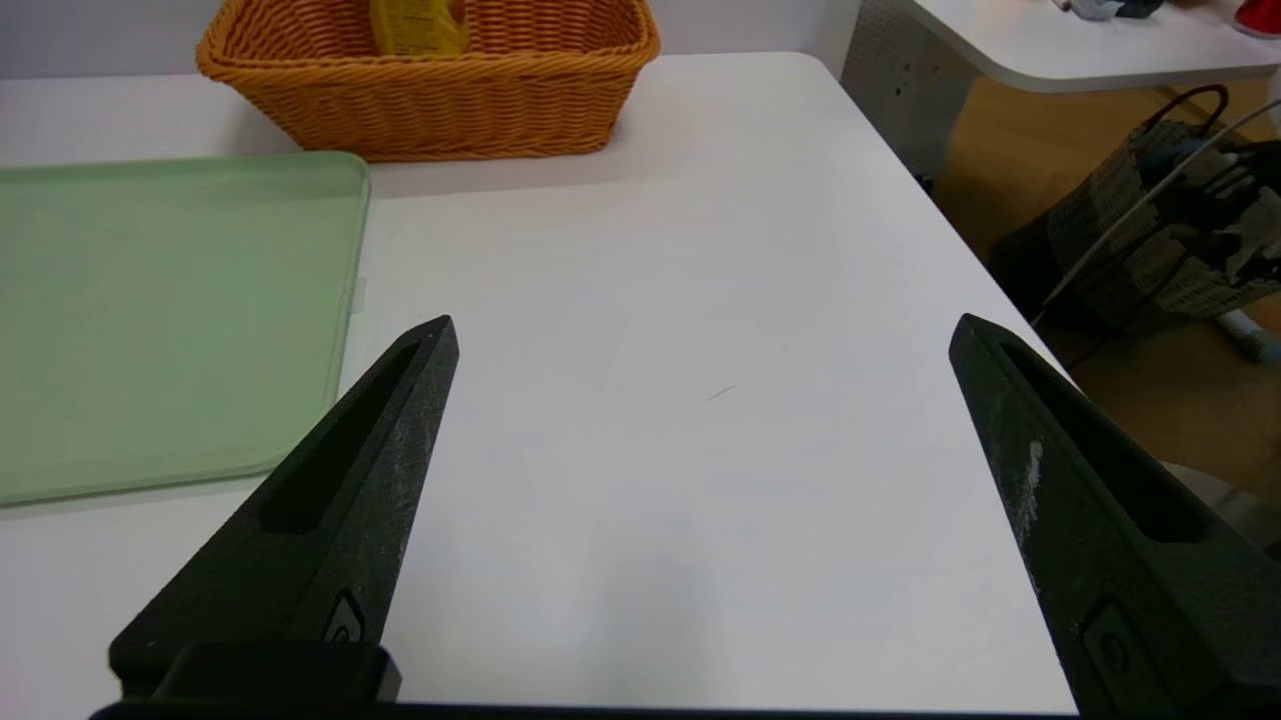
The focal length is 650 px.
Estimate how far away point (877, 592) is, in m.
0.281
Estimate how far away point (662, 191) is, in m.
0.470
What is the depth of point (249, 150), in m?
0.480
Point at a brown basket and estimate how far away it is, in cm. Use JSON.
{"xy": [522, 98], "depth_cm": 43.7}
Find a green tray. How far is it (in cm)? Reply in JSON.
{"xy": [180, 258], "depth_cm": 39.7}
